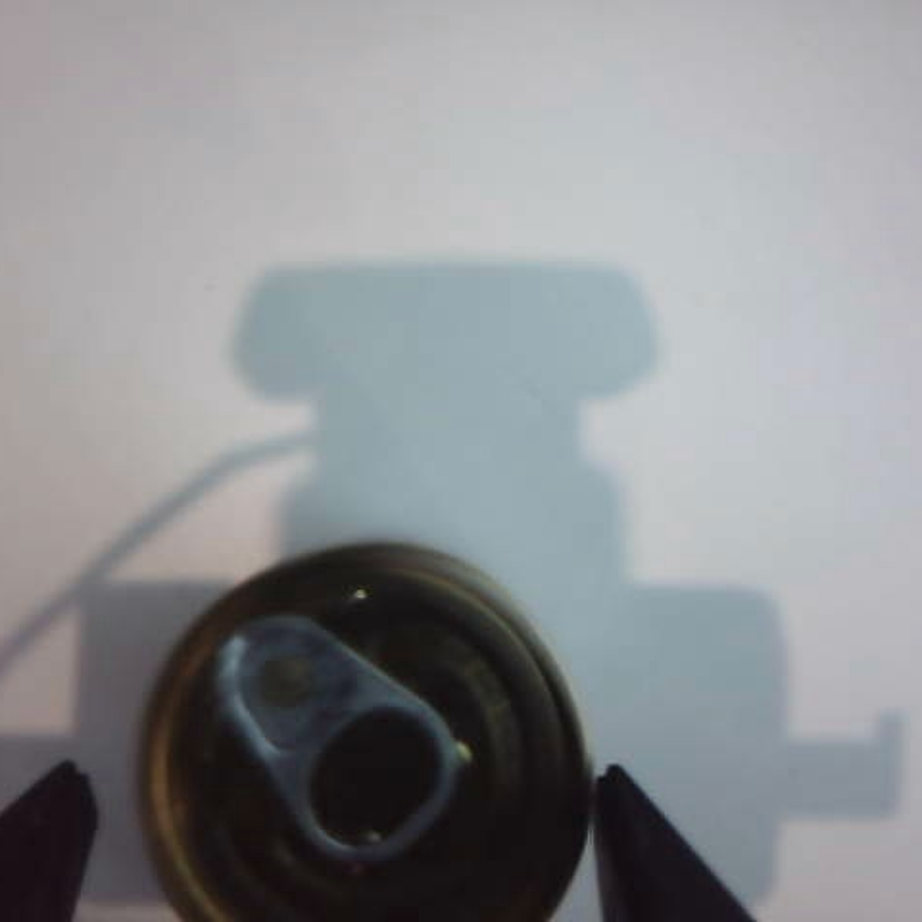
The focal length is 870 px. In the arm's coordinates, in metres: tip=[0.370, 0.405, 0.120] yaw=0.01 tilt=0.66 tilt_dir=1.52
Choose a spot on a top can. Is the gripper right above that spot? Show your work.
Top can: at (365, 753)
Where the gripper would land: (353, 774)
Error right in the image ≈ 0.001 m
Error up in the image ≈ 0.003 m
Image right, in the arm's axes = (cos(yaw), sin(yaw)) = (cos(0.01), sin(0.01)) = (1.000, 0.010)
Image up, in the arm's axes = (-sin(yaw), cos(yaw)) = (-0.010, 1.000)
Move = error right × image right + error up × image up = 0.001 × (1.000, 0.010) + 0.003 × (-0.010, 1.000) = (0.001, 0.003) m
Target = tip + move = (0.370, 0.405) + (0.001, 0.003) = (0.371, 0.408) m
Length of the move = √(0.001² + 0.003²) = 0.003 m
Lined up (within 0.02 m)? 0.003 < 0.02, so yes
